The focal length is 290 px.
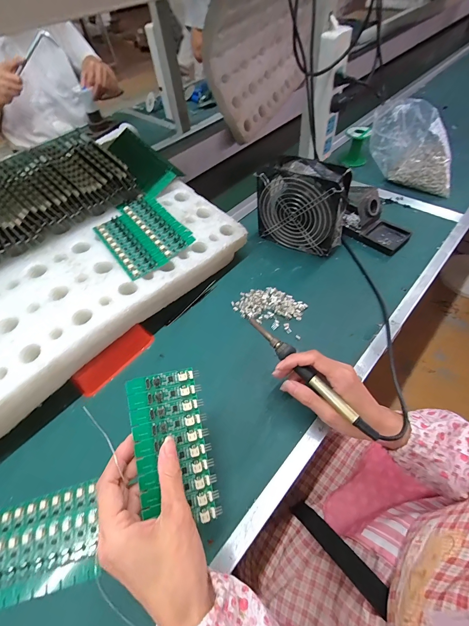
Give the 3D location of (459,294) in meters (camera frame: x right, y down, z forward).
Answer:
(1.076, -0.089, 1.372)

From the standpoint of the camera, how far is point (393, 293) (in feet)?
1.598

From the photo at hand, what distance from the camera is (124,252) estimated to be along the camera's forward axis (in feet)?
1.453

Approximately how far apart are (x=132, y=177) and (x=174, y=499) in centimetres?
51.3

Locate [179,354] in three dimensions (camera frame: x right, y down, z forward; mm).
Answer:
(-86, 65, 446)

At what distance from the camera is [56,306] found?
390 mm

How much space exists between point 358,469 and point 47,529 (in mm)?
427

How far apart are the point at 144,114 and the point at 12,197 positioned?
0.858 meters

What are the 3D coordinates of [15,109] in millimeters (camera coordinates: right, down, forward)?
(-799, -742, 1048)

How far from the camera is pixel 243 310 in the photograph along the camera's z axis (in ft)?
1.595

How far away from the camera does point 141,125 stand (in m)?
1.023

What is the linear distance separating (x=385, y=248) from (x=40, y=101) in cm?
127.2

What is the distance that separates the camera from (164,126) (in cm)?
100.1

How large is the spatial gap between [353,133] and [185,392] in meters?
0.750

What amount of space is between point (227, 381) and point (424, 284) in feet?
1.186

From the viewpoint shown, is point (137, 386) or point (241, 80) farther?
point (241, 80)

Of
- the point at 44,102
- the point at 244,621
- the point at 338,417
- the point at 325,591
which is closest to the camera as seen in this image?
the point at 244,621

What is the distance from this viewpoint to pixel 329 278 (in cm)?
51.2

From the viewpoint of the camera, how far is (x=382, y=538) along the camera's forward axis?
1.167ft

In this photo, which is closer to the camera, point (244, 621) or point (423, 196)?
point (244, 621)

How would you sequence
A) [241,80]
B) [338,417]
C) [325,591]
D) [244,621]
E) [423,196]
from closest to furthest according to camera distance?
[244,621], [338,417], [325,591], [423,196], [241,80]

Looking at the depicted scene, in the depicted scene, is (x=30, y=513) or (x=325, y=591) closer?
(x=30, y=513)

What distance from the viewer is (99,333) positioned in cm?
37.5
